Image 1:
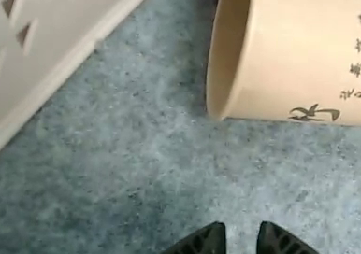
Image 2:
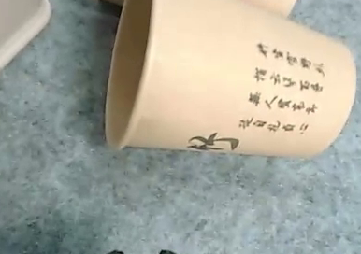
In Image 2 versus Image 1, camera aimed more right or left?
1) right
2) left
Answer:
1
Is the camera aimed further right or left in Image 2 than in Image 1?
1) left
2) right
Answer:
2
